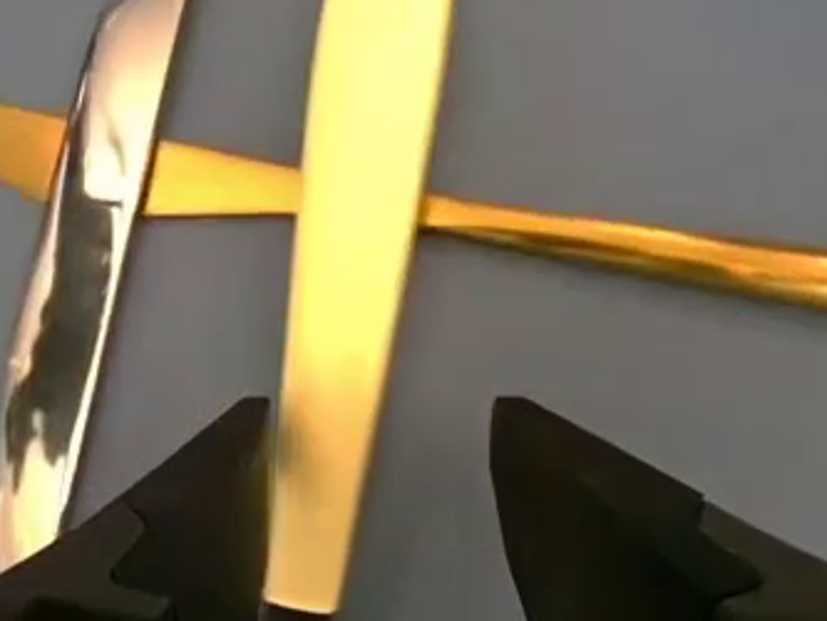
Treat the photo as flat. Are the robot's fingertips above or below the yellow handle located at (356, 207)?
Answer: Below
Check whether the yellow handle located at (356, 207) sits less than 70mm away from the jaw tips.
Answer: Yes
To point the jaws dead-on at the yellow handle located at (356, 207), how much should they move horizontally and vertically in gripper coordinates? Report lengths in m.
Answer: 0.003m to the left, 0.029m up
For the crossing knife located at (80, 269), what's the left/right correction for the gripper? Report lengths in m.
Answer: 0.045m to the left
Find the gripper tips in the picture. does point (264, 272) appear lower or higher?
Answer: Higher
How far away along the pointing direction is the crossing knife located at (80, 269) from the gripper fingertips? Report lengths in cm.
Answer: 2.2cm
